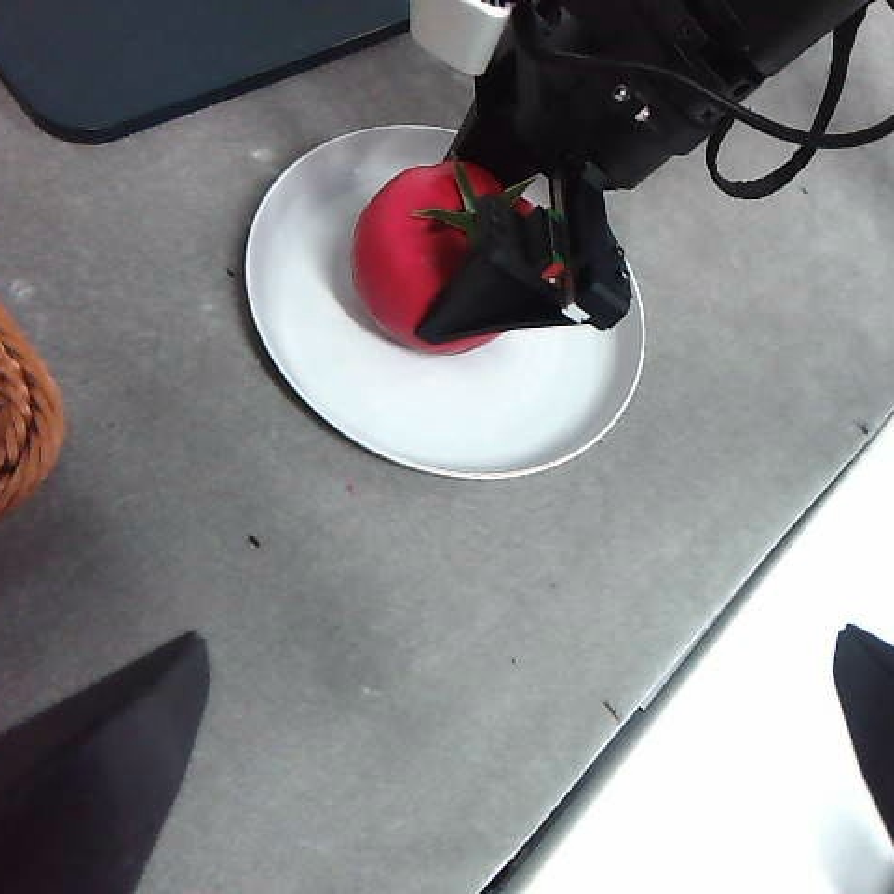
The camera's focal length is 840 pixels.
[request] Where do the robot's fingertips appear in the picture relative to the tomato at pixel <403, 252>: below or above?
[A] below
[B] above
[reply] A
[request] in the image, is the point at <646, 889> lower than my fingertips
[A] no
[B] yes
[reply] B
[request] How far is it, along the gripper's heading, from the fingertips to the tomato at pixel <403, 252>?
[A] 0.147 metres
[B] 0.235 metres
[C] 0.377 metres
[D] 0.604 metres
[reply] B
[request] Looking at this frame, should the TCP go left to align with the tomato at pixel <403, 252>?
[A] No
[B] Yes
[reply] B
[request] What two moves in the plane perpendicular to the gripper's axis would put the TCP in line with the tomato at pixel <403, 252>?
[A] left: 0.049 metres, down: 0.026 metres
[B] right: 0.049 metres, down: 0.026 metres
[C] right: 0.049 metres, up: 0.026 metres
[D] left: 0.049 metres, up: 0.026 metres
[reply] D
